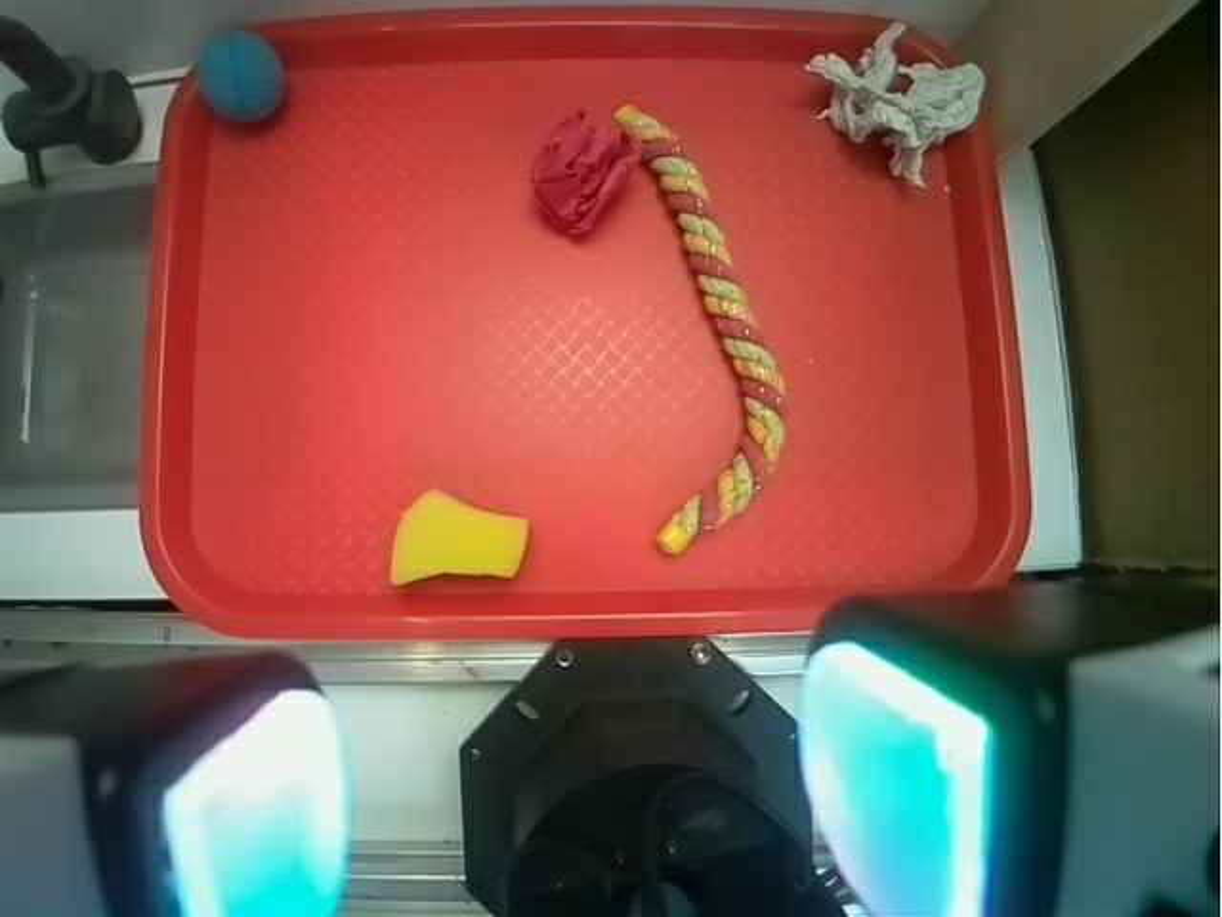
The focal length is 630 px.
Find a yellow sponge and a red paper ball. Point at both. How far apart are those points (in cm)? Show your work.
Yellow sponge: pixel (459, 539), depth ≈ 28.3 cm
Red paper ball: pixel (577, 169), depth ≈ 28.5 cm
Difference across the image ≈ 17.7 cm
Depth difference = 28.5 - 28.3 = 0.2 cm
Total distance = sqrt(difference across the image^2 + depth difference^2) = sqrt(17.7^2 + 0.2^2) = 17.7 cm
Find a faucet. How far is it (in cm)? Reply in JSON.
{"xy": [67, 107], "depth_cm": 27.8}
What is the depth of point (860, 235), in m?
0.311
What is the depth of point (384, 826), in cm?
28.9
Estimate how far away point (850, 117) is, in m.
0.303
